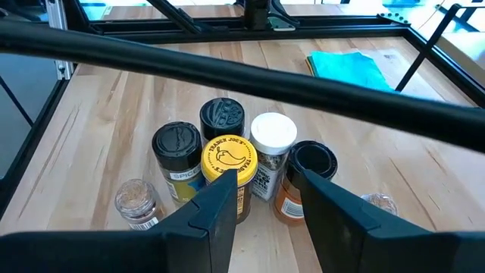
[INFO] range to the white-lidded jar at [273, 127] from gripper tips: 13.0 cm
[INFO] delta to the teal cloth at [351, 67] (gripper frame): right: 18.9 cm, then up: 1.6 cm, then forward: 39.3 cm
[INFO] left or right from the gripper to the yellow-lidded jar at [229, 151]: left
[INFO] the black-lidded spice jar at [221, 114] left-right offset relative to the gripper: left: 3.6 cm
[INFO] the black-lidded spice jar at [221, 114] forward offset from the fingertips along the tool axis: 13.5 cm
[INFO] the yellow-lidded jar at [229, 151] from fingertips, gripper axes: left: 2.6 cm, then down: 3.0 cm, then forward: 10.0 cm
